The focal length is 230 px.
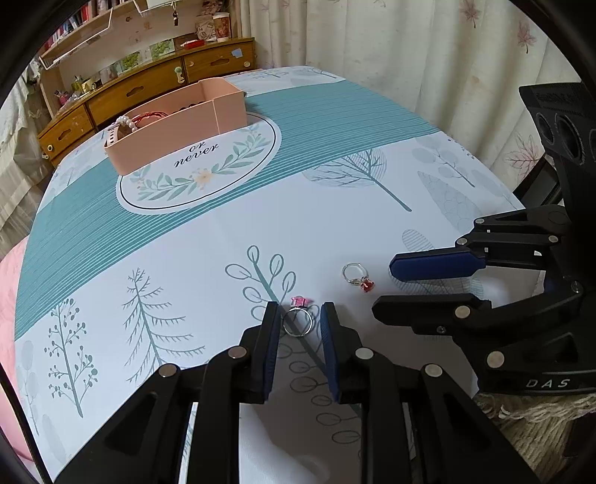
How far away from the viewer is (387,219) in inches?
6.64

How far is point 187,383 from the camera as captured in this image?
0.210ft

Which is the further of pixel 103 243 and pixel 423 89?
pixel 423 89

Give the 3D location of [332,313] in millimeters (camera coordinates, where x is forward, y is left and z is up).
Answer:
(108, -17, -29)

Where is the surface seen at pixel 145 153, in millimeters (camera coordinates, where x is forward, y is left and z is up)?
(204, 175, 115)

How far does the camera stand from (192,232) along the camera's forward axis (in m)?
0.161

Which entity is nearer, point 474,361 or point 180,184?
point 474,361

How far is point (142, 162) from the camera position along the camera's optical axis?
0.211 metres

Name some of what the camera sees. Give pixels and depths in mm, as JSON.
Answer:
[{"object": "desk", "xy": [335, 194], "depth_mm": 182}]

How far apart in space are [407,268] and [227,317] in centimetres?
11.4

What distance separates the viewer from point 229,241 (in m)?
0.157

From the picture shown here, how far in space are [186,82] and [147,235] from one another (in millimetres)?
1051

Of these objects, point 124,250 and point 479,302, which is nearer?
point 479,302

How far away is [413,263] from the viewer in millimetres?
125

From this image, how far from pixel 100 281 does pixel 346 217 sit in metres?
0.209

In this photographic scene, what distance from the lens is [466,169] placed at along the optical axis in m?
0.219

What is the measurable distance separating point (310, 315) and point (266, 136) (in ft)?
0.660

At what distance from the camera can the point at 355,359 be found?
0.074 metres
